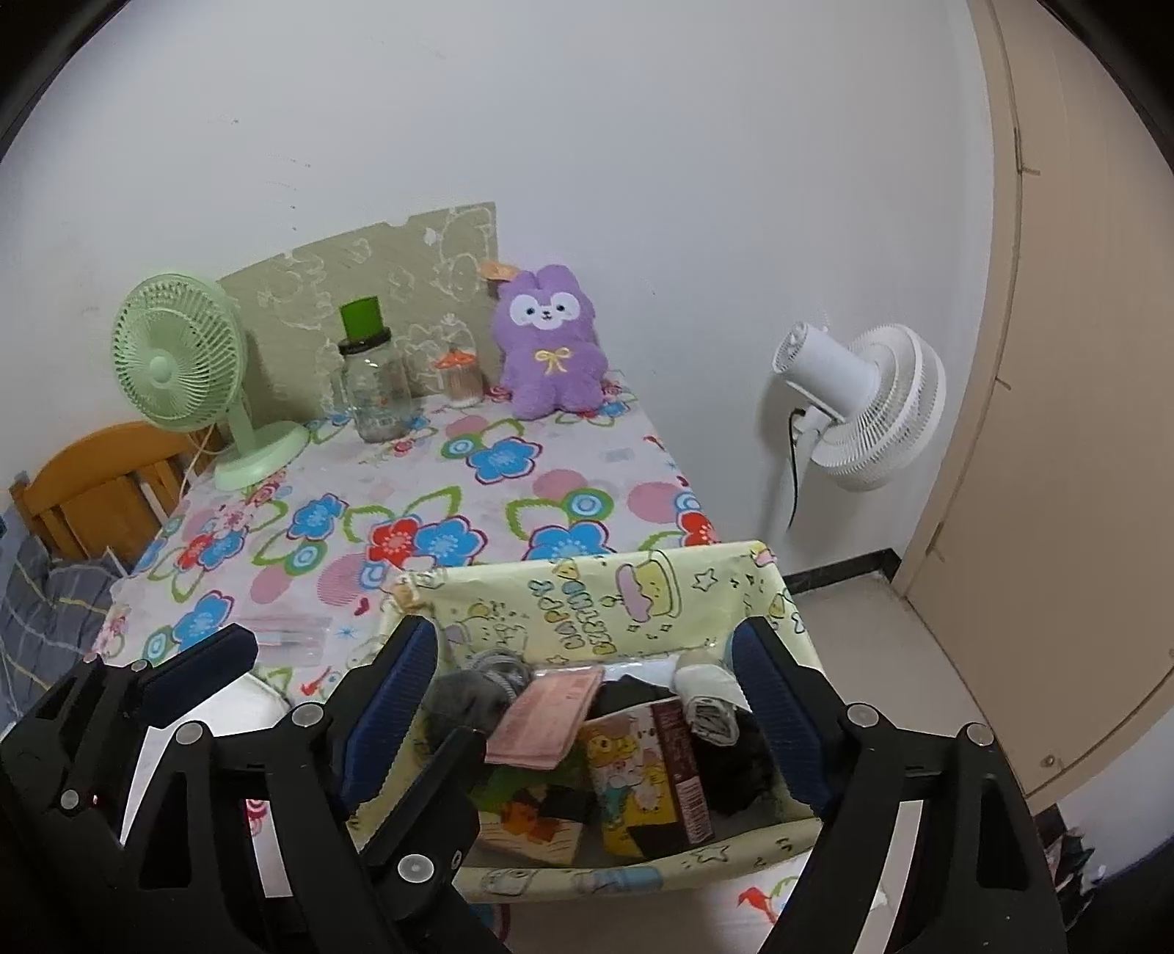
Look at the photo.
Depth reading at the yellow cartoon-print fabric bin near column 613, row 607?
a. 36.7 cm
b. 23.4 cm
b
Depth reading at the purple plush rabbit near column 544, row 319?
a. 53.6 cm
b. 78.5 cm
a
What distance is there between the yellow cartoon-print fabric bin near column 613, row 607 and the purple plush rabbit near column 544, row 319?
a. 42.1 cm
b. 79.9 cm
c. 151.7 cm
a
